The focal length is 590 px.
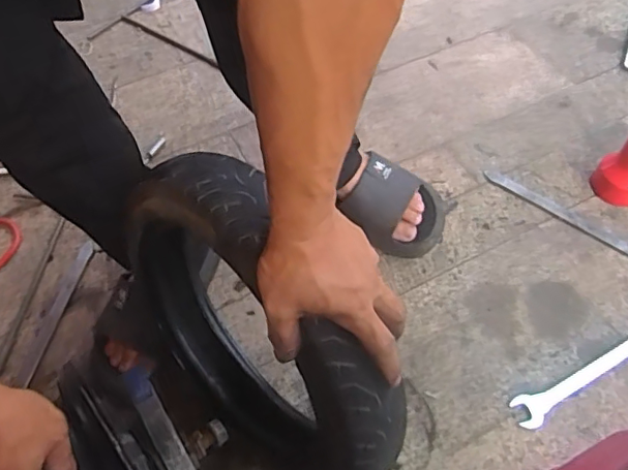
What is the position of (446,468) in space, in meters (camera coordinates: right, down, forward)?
(0.151, 0.267, 0.687)

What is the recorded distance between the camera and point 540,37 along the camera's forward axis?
3.577ft

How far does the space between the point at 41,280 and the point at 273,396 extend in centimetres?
37.7

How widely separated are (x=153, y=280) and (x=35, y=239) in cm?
29.3

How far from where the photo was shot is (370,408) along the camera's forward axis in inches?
17.63

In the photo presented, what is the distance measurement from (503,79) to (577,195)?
26.3 cm

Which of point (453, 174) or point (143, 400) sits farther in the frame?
point (453, 174)

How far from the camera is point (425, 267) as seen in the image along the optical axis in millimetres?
826

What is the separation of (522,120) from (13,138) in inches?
31.58

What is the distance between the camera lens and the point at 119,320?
732 mm

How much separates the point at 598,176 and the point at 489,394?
1.304 ft

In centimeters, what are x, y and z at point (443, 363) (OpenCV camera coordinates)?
(16.3, 16.1, 75.2)

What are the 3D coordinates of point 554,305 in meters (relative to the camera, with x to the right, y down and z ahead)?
(0.323, 0.094, 0.798)

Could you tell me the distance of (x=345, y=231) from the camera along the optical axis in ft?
1.352

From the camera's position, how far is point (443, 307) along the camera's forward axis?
79.3cm

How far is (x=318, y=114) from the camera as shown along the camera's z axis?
31.5cm

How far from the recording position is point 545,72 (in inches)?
40.49

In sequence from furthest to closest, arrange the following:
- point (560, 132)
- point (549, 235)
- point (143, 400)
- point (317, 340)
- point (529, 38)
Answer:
point (529, 38), point (560, 132), point (549, 235), point (143, 400), point (317, 340)

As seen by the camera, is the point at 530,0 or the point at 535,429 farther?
the point at 530,0

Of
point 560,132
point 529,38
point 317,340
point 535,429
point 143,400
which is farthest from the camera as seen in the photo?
point 529,38

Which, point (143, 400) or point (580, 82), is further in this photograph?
point (580, 82)

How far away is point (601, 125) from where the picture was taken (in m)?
0.958

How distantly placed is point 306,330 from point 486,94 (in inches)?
28.65
